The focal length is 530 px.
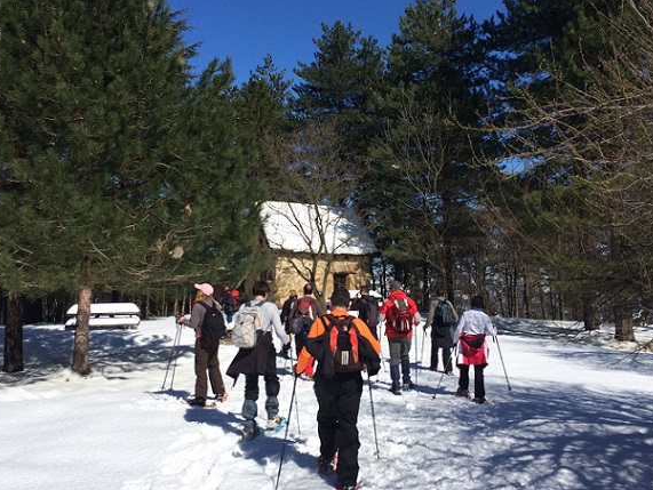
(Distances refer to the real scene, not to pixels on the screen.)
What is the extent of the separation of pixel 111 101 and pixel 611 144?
300 inches

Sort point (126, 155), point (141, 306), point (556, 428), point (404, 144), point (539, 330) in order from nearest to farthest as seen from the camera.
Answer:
point (556, 428) < point (126, 155) < point (539, 330) < point (404, 144) < point (141, 306)

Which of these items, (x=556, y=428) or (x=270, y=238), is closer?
(x=556, y=428)

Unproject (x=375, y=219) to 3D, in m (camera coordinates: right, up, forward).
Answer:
(2.84, 1.47, 30.48)

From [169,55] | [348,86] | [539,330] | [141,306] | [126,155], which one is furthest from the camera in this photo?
[141,306]

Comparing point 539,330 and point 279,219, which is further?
point 279,219

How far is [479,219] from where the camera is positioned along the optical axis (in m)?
22.4

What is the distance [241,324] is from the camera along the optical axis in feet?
19.8

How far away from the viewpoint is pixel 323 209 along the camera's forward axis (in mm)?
30187

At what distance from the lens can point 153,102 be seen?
9.71 meters

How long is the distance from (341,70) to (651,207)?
32241 millimetres

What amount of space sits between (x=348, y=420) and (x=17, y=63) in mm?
8121

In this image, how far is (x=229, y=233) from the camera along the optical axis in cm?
1130

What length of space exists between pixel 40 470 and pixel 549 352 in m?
13.8

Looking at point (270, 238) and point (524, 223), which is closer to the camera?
point (524, 223)

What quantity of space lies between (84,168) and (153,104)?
5.78 feet

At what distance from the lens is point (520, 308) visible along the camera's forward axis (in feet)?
143

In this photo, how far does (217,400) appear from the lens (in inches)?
319

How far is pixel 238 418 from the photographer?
7022 millimetres

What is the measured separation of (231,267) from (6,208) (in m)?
4.58

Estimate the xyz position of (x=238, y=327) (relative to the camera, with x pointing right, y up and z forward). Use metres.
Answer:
(-1.01, -0.94, 6.03)

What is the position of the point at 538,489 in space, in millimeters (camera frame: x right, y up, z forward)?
(1779, -2057, 4485)

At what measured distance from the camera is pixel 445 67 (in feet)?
87.1
